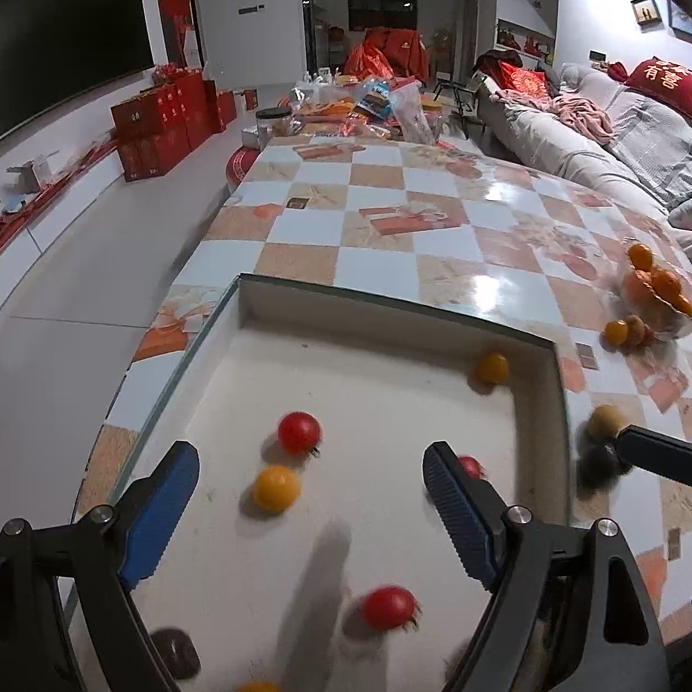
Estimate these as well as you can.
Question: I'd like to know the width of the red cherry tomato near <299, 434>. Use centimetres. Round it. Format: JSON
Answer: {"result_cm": 2}

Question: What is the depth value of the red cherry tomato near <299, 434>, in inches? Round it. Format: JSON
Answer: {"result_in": 6}

